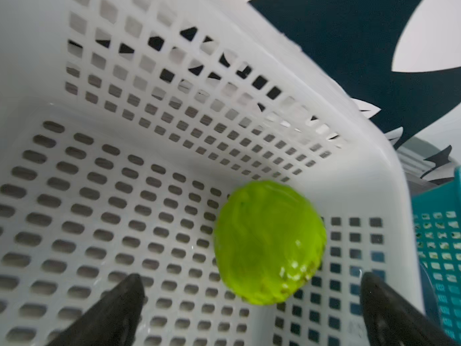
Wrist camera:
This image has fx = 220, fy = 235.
(1) Moving forward 3 inches along where it's aimed, does the hand stay short of the white basket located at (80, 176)?
Solution: no
(2) Is the bare green custard apple less than 3 inches from the gripper's fingertips?
Solution: yes
(3) For a straight-on approach to the white basket, what lateral and vertical repositioning does the gripper need first?
Solution: left: 3.9 inches / up: 0.8 inches
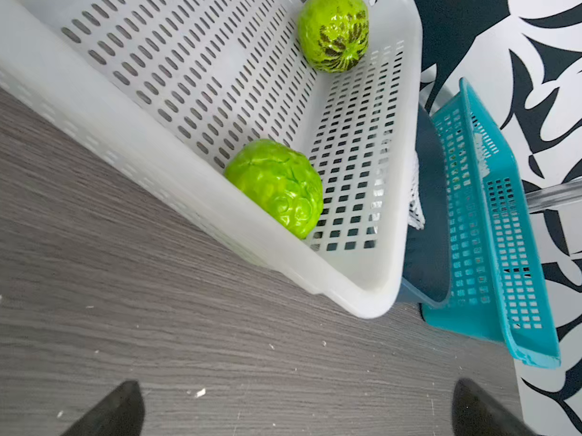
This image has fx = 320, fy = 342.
(4) Moving forward 13 inches along where it's aimed, does the hand stay short of the white basket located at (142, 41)?
Solution: no
(5) Is the bare green custard apple located at (335, 11) less than 6.1 inches from the gripper's fingertips?
Solution: no
(6) For a straight-on approach to the white basket, what lateral and vertical repositioning does the gripper need first?
Solution: left: 4.0 inches / up: 3.6 inches
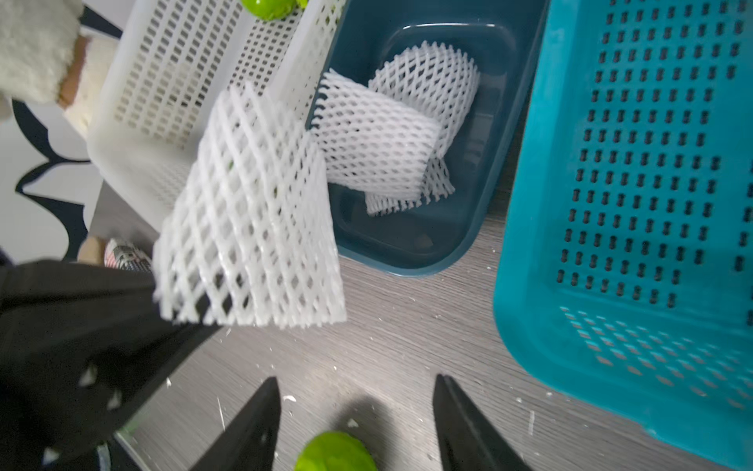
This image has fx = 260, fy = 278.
(7) Moving forward 11 inches along where it's aimed, does the hand stay short of the dark blue bin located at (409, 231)?
Solution: no
(8) Is the teal basket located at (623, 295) less than 20 inches from the gripper's fingertips?
Solution: yes
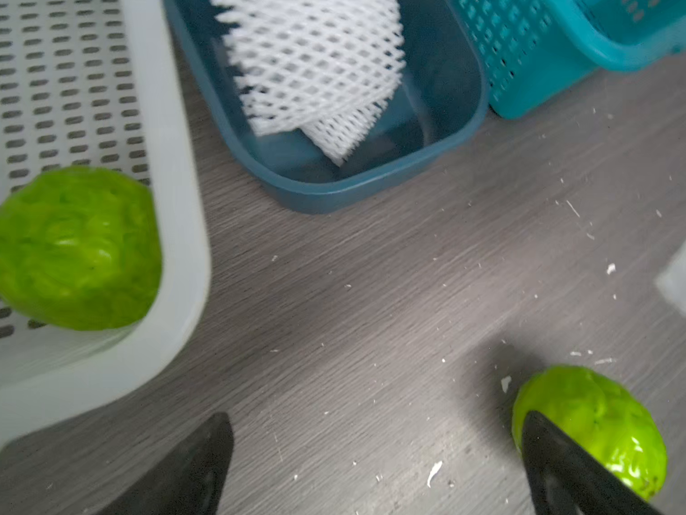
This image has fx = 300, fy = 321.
(9) Moving forward 3 inches along where it's aimed, does the hand stay short of the white perforated plastic basket located at (54, 81)?
Solution: yes
(10) Is the dark blue bin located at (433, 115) less than 20 inches from the gripper's fingertips?
Solution: yes
